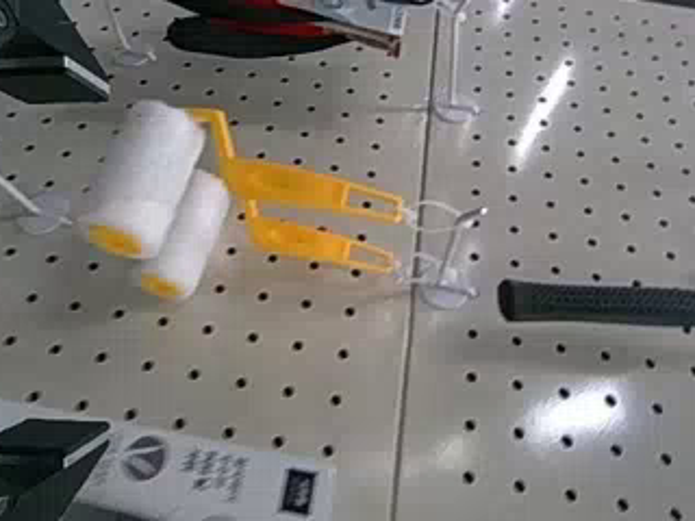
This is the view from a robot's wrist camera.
Of the pair the point at (550, 170) and the point at (413, 361), the one farther out is the point at (550, 170).
Of the point at (48, 350) and the point at (18, 211), nearest the camera position is the point at (48, 350).
The z-distance from the camera to the point at (457, 176) is 15 inches.
The real-world distance between the point at (626, 374) and the point at (457, 176) is approximately 7 inches.
From the viewpoint of this photo, the point at (365, 224) is 14 inches away.
The point at (626, 374) appears at a camera distance of 12 inches.
